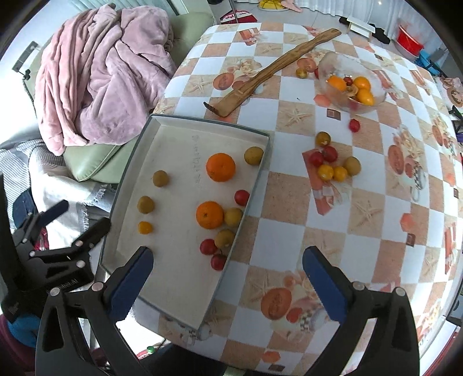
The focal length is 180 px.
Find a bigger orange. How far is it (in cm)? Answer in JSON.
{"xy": [220, 167], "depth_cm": 22.7}
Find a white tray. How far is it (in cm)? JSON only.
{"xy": [181, 286], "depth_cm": 24.2}
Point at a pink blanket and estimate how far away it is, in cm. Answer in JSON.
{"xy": [108, 67], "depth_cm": 37.5}
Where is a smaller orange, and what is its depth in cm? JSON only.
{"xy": [335, 81], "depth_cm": 20.5}
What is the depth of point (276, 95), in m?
0.263
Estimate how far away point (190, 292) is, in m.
0.237
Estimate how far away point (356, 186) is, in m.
0.207
